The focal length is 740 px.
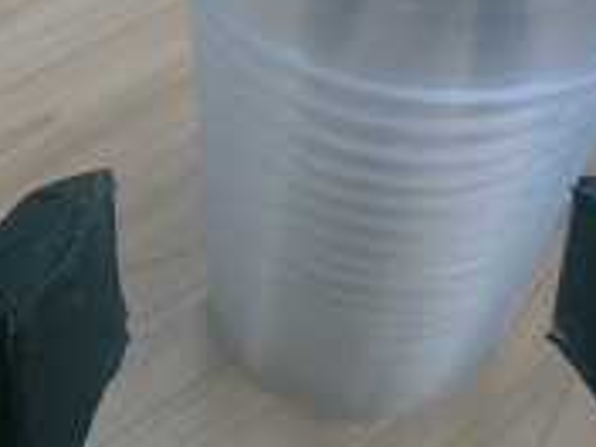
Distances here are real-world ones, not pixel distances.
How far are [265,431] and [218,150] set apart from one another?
71mm

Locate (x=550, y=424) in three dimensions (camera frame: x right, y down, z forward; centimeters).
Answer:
(5.6, 4.5, 16.8)

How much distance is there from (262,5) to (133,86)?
14.2 cm

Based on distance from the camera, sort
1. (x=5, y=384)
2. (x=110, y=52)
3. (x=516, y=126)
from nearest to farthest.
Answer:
(x=5, y=384) → (x=516, y=126) → (x=110, y=52)

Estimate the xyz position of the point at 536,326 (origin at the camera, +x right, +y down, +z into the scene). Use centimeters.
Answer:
(5.8, 2.5, 18.3)

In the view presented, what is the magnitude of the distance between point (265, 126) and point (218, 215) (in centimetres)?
3.7

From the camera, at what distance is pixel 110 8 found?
25.1 cm

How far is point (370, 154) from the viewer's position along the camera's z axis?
98 mm

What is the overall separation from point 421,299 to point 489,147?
3.5 cm

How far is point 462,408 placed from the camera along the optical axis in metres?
0.169

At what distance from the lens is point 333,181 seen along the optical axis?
0.343 ft

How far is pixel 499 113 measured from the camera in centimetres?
9.2

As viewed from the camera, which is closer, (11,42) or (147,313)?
(147,313)

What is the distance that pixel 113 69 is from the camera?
0.232 meters

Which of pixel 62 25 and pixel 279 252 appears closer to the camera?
pixel 279 252

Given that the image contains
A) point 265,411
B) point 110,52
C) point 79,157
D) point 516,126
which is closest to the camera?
point 516,126

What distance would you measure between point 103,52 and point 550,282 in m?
0.153

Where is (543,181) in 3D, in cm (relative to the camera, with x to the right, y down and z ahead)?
(3.4, -0.6, 10.2)

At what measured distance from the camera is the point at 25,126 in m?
0.215

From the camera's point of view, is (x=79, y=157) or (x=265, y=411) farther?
(x=79, y=157)

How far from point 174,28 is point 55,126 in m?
0.057

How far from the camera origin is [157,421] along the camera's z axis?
0.162m

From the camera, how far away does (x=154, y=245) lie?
0.191 meters
